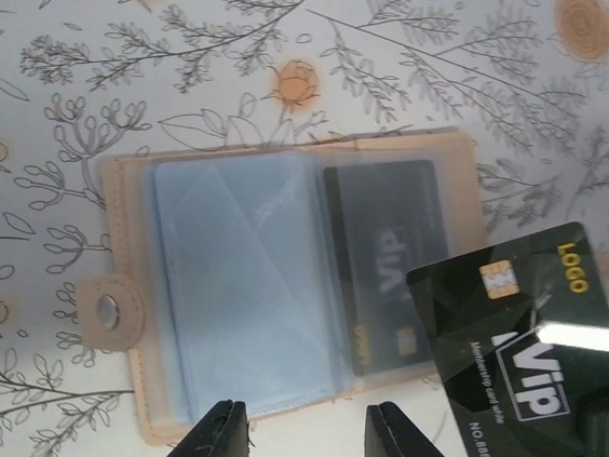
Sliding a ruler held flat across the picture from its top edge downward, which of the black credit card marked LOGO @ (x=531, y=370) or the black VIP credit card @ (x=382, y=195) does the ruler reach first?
the black VIP credit card
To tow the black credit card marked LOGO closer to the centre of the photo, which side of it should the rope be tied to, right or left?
left
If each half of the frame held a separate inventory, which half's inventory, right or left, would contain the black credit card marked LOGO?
right
